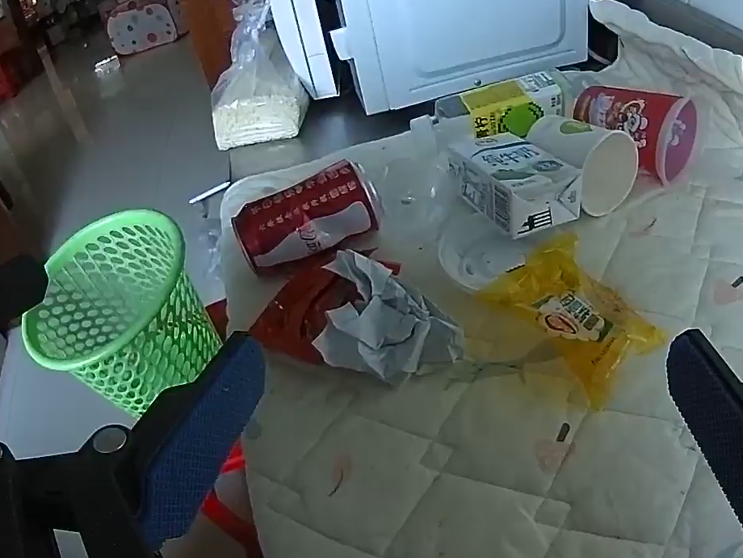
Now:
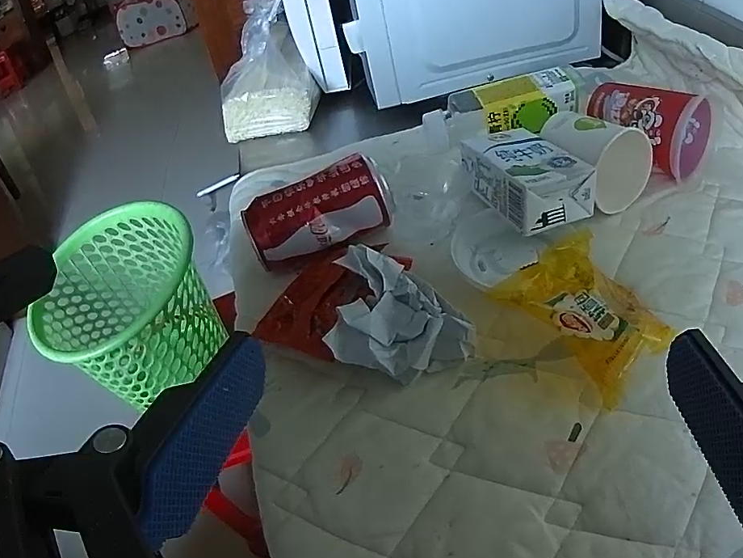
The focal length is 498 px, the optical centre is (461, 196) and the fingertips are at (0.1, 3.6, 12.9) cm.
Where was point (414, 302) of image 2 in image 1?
[402, 306]
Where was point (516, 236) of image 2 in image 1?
[503, 239]
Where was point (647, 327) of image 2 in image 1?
[633, 328]
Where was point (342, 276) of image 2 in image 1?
[332, 281]
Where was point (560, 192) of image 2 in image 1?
[546, 195]
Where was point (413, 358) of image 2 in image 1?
[401, 361]
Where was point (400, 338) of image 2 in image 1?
[389, 342]
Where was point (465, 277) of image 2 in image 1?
[453, 281]
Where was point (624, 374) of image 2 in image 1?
[611, 375]
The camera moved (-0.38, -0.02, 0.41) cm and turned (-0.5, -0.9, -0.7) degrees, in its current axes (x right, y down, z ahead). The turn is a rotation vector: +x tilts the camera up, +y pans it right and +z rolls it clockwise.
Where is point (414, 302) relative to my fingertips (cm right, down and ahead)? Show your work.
Same point in image 1: (402, 306)
Lens distortion: small
Without the rotation = (402, 306) rotated by (0.5, 0.9, 0.7) degrees = (409, 301)
Disparity in x = 409 - 414 = -5 px, too small to triangulate
Depth ~ 29.6 cm
Right of the camera = (x - centre x) * depth / focal length = (414 - 461) * 29.6 / 498 = -2.8 cm
Down from the camera = (y - centre y) * depth / focal length = (302 - 196) * 29.6 / 498 = 6.3 cm
Offset = (right, down, depth) - fingertips = (-2.8, 6.3, 29.6) - (0.1, 3.6, 12.9) = (-2.9, 2.7, 16.7) cm
Would the fingertips close on that exact spot? no
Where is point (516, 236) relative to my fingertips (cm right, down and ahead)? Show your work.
Same point in image 1: (503, 239)
Lens distortion: small
Without the rotation = (503, 239) rotated by (0.5, 0.9, 0.7) degrees = (510, 235)
Disparity in x = 510 - 516 = -6 px, too small to triangulate
Depth ~ 38.7 cm
Right of the camera = (x - centre x) * depth / focal length = (516 - 461) * 38.7 / 498 = 4.3 cm
Down from the camera = (y - centre y) * depth / focal length = (236 - 196) * 38.7 / 498 = 3.1 cm
Offset = (right, down, depth) - fingertips = (4.3, 3.1, 38.7) - (0.1, 3.6, 12.9) = (4.2, -0.5, 25.8) cm
Would the fingertips close on that exact spot? no
